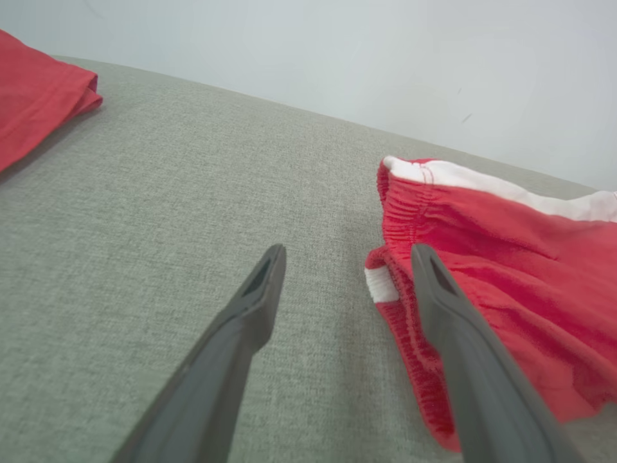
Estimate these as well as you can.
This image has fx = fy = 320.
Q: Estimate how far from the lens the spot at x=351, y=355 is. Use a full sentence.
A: The estimated depth of the spot at x=351, y=355 from the camera is 13.7 cm.
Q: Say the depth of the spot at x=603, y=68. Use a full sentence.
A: Seen from the camera, the spot at x=603, y=68 lies at a depth of 44.7 cm.
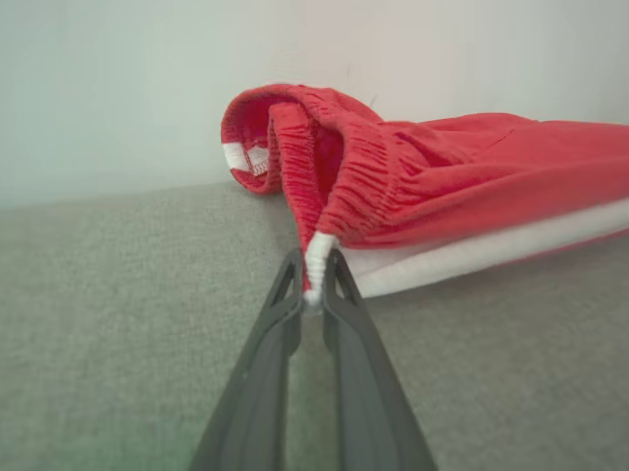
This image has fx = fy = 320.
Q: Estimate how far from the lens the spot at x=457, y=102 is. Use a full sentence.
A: The estimated depth of the spot at x=457, y=102 from the camera is 43.8 cm.
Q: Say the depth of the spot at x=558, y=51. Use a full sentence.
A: Seen from the camera, the spot at x=558, y=51 lies at a depth of 43.0 cm.
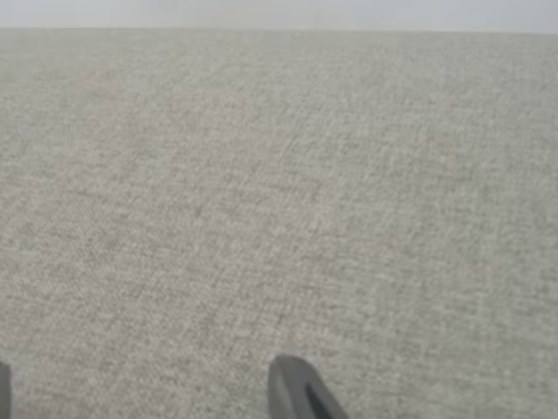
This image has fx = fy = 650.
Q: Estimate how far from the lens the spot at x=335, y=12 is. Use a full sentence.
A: The estimated depth of the spot at x=335, y=12 from the camera is 49.3 cm.
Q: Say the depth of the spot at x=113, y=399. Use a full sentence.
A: Seen from the camera, the spot at x=113, y=399 lies at a depth of 10.5 cm.
